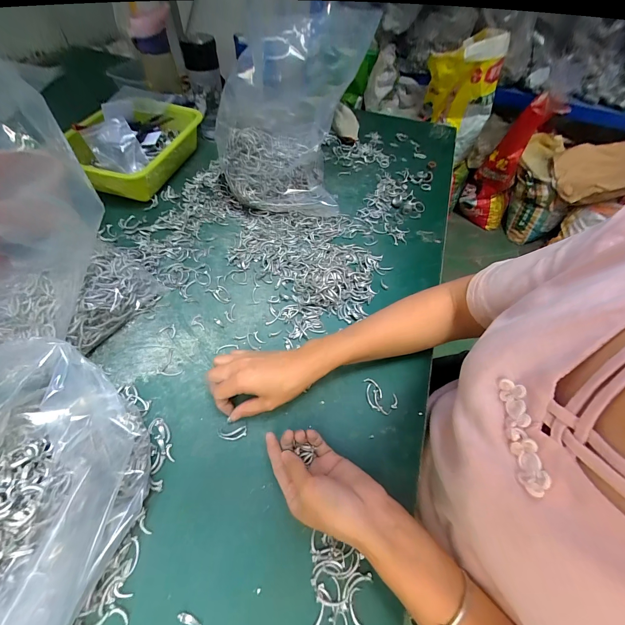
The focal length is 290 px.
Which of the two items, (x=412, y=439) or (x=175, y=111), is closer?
(x=412, y=439)

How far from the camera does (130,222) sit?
54.1cm

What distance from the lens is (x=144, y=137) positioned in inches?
24.45

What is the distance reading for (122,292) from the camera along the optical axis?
403mm

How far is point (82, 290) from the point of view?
1.259 ft

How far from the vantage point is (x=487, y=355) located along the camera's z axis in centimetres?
24.5

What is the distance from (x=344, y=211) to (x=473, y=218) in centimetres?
161.4

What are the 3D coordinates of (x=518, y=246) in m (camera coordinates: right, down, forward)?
(1.233, -0.397, 1.760)

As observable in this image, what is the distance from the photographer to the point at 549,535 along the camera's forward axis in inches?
6.16

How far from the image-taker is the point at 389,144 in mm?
749

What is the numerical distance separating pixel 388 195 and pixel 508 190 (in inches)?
60.02

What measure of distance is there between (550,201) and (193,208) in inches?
72.94

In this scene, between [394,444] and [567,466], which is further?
[394,444]

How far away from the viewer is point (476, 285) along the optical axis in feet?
1.097

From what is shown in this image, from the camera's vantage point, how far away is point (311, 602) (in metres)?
0.270

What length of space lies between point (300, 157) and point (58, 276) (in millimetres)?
437

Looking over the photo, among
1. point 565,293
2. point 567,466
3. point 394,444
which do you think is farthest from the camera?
point 394,444

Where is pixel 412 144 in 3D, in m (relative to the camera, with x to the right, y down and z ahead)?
(0.253, -0.424, 0.744)

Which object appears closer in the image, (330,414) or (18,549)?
(18,549)

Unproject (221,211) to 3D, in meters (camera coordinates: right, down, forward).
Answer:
(-0.175, -0.195, 0.569)

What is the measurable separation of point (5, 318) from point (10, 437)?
0.504ft

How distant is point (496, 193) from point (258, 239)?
68.59 inches

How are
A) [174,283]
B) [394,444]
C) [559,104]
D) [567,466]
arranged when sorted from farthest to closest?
[559,104]
[174,283]
[394,444]
[567,466]
